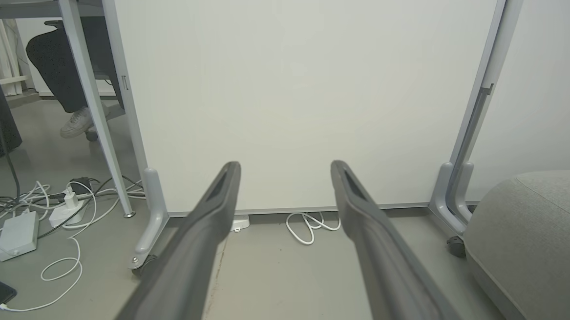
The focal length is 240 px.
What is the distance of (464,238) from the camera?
0.62 metres

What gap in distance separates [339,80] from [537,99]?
64.9 centimetres

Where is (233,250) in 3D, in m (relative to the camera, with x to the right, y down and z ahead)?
(-0.159, 0.281, 0.757)

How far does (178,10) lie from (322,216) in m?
0.76

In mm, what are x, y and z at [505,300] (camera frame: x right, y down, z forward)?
(477, 307, 488)

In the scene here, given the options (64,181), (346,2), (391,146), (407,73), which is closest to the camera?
(346,2)

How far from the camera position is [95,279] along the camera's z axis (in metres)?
0.66

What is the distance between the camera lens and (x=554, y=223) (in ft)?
1.32

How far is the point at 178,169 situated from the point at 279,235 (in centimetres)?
38.7

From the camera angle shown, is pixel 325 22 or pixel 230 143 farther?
pixel 230 143

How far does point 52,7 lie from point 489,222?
1.40 metres

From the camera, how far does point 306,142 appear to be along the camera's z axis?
71.3 centimetres

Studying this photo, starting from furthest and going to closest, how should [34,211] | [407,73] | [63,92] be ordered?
[63,92]
[34,211]
[407,73]

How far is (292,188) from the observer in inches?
30.85

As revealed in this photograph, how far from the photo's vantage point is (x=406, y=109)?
683mm

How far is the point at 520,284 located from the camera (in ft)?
1.47

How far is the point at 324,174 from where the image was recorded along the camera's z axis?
0.77 meters

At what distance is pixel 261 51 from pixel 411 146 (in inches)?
21.03

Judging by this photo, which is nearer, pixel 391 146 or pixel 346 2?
pixel 346 2

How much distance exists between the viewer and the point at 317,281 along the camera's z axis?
0.66m

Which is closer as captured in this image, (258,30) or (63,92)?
(258,30)

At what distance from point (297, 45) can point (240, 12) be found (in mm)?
155

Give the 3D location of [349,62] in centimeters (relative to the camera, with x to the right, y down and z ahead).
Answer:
(17.2, -25.9, 61.6)
